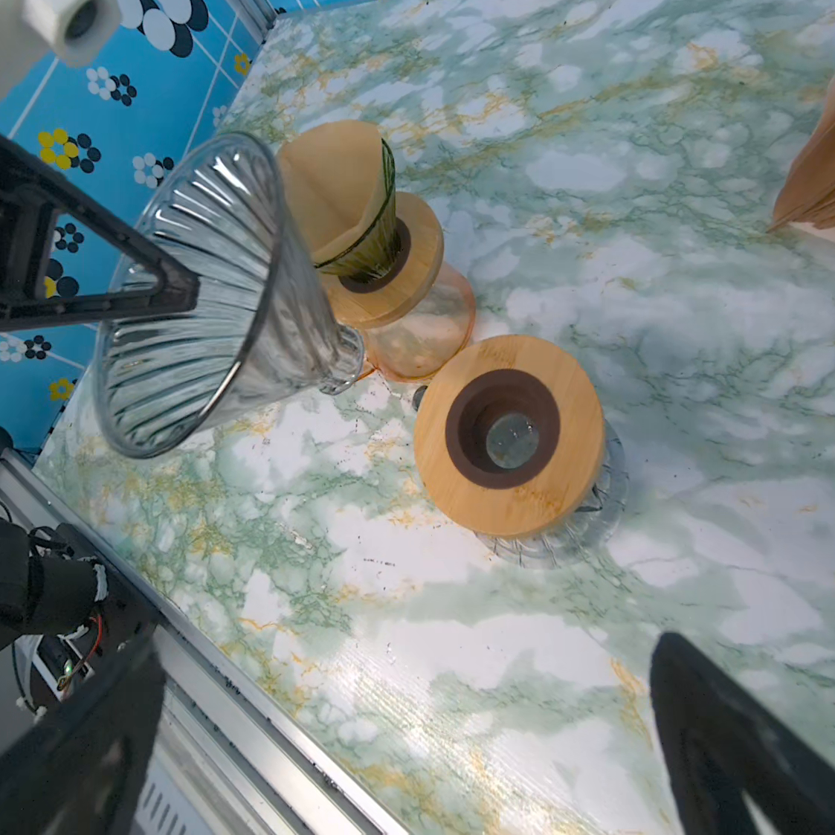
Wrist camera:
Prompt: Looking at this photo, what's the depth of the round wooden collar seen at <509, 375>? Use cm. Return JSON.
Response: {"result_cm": 26.2}

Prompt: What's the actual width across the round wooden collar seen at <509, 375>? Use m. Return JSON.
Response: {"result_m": 0.096}

